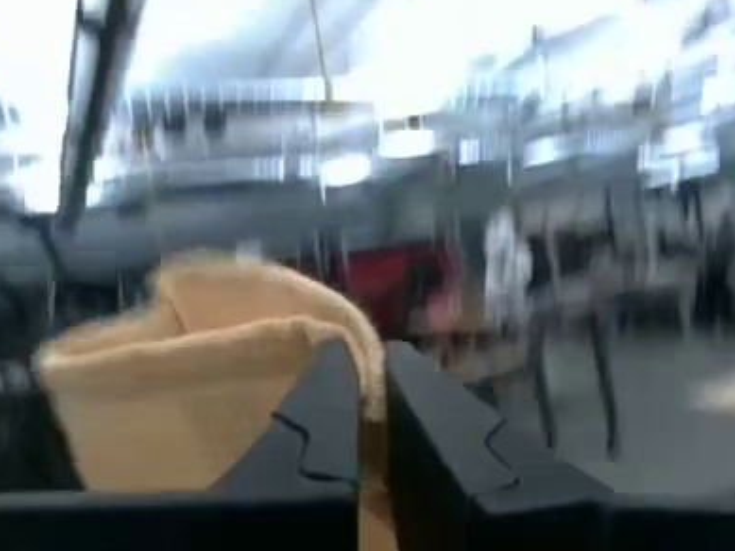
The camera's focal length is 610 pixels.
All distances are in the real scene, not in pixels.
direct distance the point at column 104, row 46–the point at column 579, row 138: 11.5 feet
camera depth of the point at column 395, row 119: 14.7 feet
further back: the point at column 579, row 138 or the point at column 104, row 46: The point at column 579, row 138
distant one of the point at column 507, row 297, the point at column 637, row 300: The point at column 637, row 300
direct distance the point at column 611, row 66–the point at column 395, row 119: 5.1 feet
